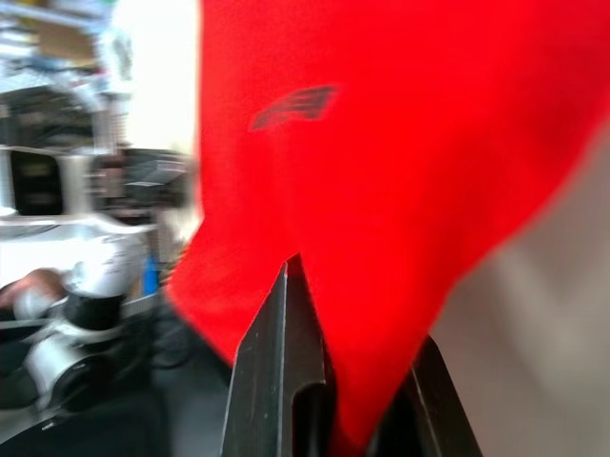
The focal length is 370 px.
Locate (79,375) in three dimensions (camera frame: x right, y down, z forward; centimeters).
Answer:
(-20.8, 13.5, 33.4)

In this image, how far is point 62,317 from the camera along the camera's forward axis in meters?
0.368

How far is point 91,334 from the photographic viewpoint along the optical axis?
365 millimetres

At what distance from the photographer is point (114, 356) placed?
0.374 m

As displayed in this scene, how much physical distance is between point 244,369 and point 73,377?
1.157ft

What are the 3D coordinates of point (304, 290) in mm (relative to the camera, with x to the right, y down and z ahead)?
(-1, 11, 65)

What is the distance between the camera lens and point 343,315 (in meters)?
0.063

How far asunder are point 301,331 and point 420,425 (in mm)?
22

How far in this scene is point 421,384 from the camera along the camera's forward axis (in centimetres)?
5.9

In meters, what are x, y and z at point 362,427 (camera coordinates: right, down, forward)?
(0.009, 0.033, 0.060)

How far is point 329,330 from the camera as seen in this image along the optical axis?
0.062 meters

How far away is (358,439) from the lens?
0.198 ft

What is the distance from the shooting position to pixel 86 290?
0.350m

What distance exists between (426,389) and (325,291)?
0.073 feet

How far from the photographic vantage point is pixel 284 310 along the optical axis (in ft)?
0.208
